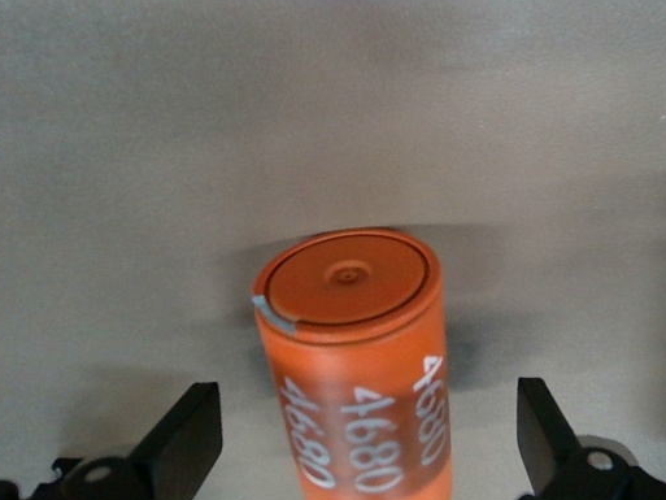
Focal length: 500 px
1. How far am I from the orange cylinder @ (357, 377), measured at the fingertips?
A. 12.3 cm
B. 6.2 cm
B
